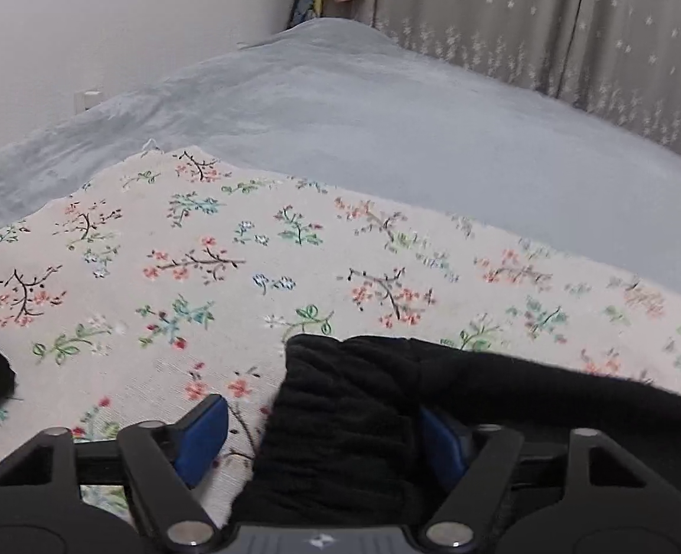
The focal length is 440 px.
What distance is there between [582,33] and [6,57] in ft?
6.573

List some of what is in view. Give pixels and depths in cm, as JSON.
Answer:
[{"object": "black pants", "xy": [347, 432], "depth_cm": 13.3}, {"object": "pale grey-blue bedsheet", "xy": [394, 136], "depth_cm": 48.3}, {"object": "floral cloth", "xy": [217, 266], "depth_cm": 24.8}, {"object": "starred curtain", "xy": [631, 18], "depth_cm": 133.4}]

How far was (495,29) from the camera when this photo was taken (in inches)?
63.98

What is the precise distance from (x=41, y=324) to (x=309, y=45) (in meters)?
0.841

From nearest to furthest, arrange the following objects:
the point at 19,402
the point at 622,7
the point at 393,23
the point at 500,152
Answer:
1. the point at 19,402
2. the point at 500,152
3. the point at 622,7
4. the point at 393,23

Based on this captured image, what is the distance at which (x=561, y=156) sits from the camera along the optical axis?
1.803 ft

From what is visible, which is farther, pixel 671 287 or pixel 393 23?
pixel 393 23

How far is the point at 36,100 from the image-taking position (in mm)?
883

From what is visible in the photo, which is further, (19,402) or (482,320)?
(482,320)

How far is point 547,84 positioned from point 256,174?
178.3 cm

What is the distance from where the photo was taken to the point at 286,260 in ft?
0.857

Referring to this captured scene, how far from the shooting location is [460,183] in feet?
1.331

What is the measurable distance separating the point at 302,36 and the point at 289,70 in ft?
0.970

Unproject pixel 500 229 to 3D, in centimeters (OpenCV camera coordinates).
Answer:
(13.2, -4.0, 34.5)

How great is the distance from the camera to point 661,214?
47.3 cm

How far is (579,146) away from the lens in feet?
2.012

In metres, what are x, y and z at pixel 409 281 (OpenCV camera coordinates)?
(0.041, 0.002, 0.262)

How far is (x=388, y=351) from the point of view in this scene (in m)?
0.152
